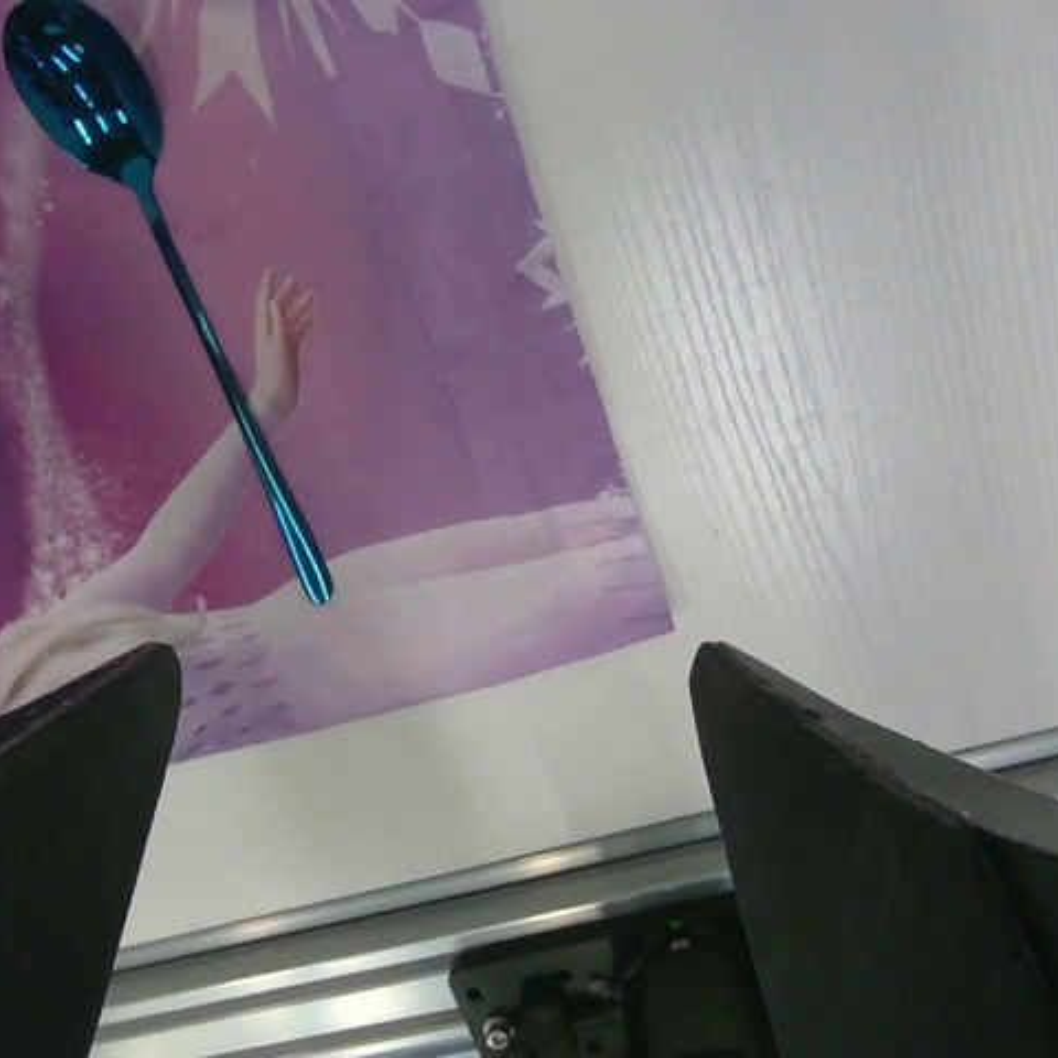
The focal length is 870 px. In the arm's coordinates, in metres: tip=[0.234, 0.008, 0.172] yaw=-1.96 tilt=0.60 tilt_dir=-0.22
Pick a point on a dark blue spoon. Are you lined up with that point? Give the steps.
Dark blue spoon: at (80, 78)
Where the gripper would land if it went straight down: (489, 469)
Gap right in the picture ≈ -0.121 m
Gap up in the picture ≈ 0.119 m
Picture right, in the arm's axes = (cos(yaw), sin(yaw)) = (cos(-1.96), sin(-1.96)) = (-0.379, -0.925)
Picture up, in the arm's axes = (-sin(yaw), cos(yaw)) = (0.925, -0.379)
Move = gap right * picture right + gap up * picture up = -0.121 * (-0.379, -0.925) + 0.119 * (0.925, -0.379) = (0.156, 0.067) m
New position = tip + move = (0.234, 0.008) + (0.156, 0.067) = (0.390, 0.075) m
Length of the move = sqrt(0.156^2 + 0.067^2) = 0.170 m
Lined up (within 0.02 m)? 0.170 >= 0.02, so no
